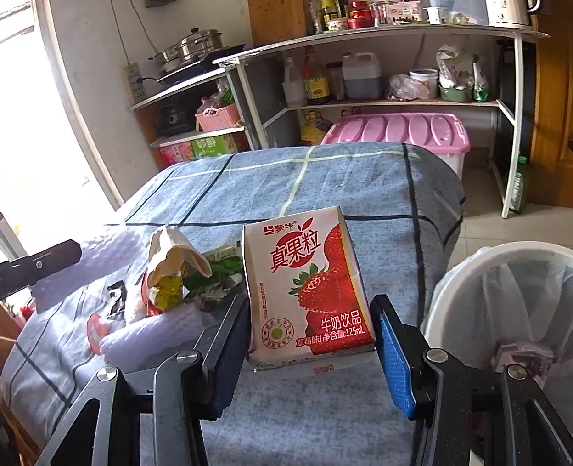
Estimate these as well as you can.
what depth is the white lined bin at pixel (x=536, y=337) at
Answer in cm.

22.3 cm

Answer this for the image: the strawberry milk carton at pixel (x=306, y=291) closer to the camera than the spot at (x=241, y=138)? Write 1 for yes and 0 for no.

1

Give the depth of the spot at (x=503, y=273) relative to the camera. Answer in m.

0.213 m

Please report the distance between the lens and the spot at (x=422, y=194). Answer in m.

0.326 m

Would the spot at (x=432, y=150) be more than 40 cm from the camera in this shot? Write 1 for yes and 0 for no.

1

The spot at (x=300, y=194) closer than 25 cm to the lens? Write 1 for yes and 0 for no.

0

